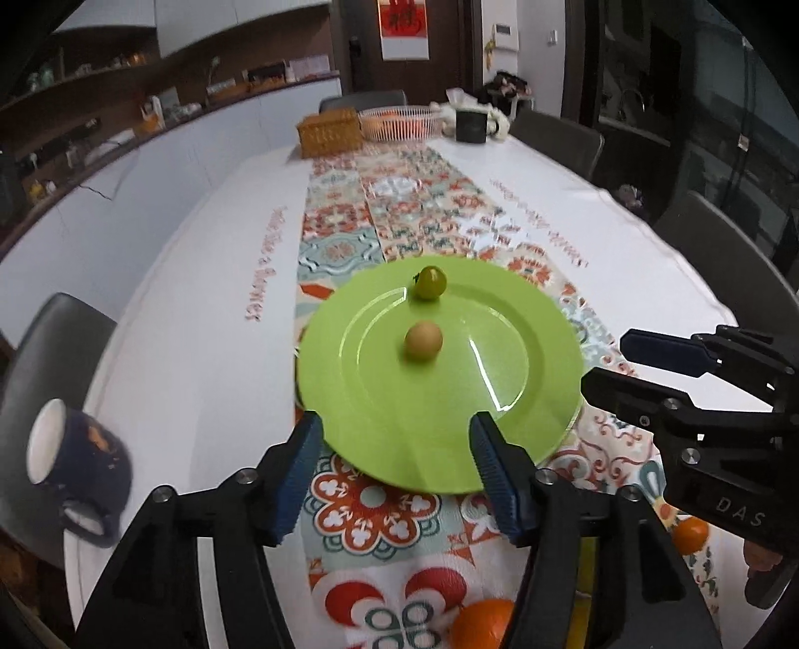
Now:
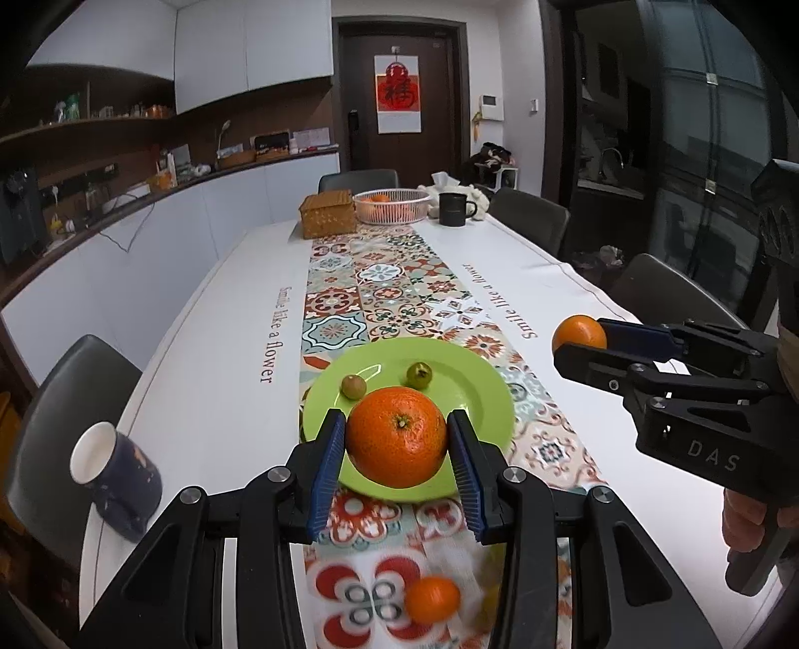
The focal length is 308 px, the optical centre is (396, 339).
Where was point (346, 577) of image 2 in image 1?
[367, 597]
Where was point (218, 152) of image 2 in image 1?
[209, 88]
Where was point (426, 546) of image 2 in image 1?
[474, 551]
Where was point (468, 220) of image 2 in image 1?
[489, 139]
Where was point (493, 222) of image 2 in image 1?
[516, 143]
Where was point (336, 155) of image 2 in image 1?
[337, 81]
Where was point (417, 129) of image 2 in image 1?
[425, 55]
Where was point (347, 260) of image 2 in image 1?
[353, 176]
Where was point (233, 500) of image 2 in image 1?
on the gripper
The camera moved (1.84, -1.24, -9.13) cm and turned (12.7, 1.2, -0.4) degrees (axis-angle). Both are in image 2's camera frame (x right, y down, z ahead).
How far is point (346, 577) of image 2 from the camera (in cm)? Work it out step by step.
Same point in image 1: (367, 597)
Lens distortion: too large to triangulate
Depth ≈ 18.6 cm
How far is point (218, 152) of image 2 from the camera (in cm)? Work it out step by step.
Same point in image 1: (209, 88)
Lens distortion: too large to triangulate
Depth ≈ 151.5 cm
